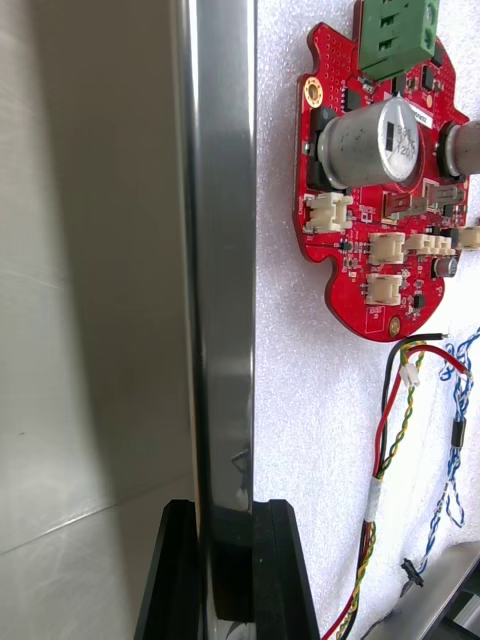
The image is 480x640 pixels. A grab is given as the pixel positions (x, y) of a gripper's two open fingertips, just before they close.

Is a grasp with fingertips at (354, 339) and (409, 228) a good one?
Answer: No

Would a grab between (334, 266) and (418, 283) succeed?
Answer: Yes

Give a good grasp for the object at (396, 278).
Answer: [[340, 281], [417, 270]]

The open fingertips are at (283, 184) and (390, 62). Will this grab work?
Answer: No

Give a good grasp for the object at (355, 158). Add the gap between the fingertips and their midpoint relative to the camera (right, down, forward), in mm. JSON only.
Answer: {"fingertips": [[302, 159], [400, 185]], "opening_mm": 44, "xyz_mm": [37, -43, 117]}

